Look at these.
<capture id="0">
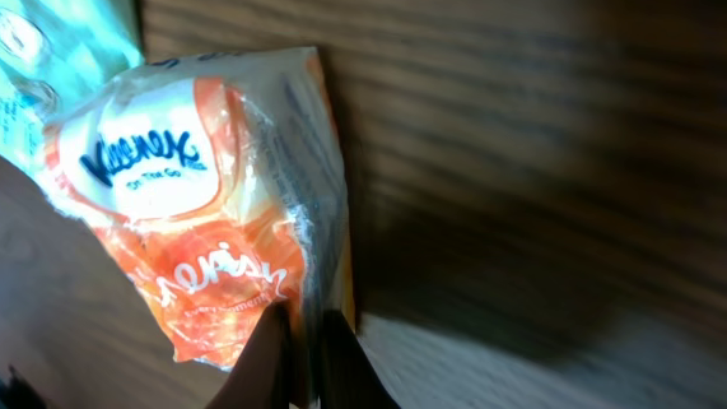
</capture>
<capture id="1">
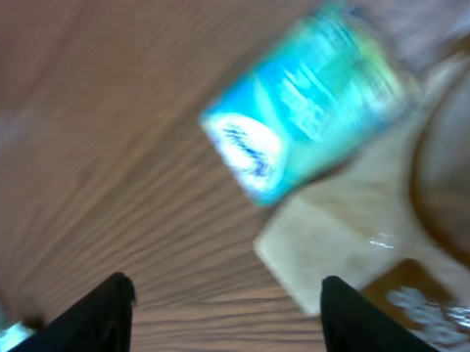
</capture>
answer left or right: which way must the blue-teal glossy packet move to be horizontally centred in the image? left
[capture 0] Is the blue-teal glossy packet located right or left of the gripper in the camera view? left
